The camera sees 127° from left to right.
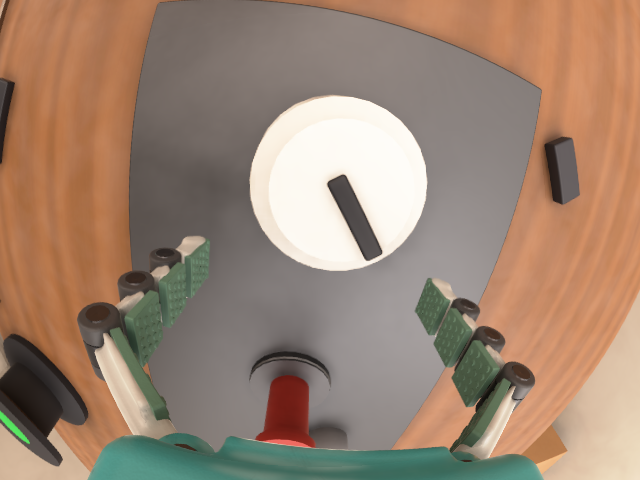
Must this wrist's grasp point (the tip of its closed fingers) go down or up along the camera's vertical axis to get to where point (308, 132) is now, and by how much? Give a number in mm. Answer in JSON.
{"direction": "up", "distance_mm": 59}

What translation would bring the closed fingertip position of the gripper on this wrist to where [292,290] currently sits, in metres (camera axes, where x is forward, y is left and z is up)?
(0.043, 0.018, -0.014)

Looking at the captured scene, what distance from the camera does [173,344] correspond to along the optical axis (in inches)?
8.25

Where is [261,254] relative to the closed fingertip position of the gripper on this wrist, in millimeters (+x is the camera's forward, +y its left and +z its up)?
(34, 37, 11)

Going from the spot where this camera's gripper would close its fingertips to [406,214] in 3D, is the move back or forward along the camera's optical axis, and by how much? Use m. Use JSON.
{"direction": "back", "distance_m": 0.038}

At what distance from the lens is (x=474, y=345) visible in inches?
3.83

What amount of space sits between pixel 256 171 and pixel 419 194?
6.8 cm

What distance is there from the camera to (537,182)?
0.586 ft

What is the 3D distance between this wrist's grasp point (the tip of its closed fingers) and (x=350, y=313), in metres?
0.06

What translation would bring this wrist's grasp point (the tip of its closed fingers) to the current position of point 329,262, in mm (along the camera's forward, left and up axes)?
(-24, -5, 10)

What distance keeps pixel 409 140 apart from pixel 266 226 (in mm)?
70

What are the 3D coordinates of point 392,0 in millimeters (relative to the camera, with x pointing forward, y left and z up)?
(136, -46, 153)

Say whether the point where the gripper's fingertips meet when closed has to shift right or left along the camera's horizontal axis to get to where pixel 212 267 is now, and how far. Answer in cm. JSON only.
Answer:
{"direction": "left", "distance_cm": 7.2}

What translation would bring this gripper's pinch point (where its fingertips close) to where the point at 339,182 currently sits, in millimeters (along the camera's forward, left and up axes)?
(-46, -8, 41)

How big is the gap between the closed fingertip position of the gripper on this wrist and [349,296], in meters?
0.05

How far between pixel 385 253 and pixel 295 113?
71mm

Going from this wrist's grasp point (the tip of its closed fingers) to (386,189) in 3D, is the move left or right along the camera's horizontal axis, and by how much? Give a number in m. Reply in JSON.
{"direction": "right", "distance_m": 0.026}

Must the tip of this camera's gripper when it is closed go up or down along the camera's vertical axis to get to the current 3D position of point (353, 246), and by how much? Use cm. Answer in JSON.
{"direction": "up", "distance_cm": 1.7}

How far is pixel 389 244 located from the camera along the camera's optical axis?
12.2cm

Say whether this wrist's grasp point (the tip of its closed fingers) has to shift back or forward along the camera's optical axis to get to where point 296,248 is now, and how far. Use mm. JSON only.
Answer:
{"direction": "back", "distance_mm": 27}
